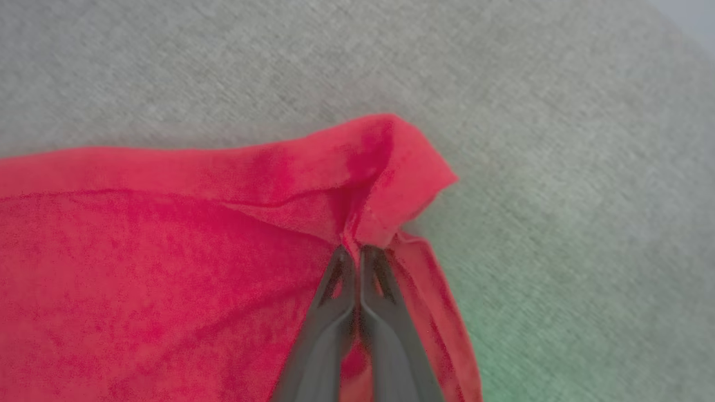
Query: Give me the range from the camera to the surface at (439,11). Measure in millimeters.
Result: ~130 millimeters
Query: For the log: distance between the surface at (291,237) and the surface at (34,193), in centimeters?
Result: ~8 centimeters
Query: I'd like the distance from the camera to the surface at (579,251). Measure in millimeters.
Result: ~125 millimeters
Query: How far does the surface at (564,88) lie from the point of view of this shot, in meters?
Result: ~0.13 meters
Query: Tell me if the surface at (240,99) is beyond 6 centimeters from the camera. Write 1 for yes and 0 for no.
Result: 1
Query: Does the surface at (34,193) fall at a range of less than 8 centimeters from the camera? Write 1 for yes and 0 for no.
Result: 0
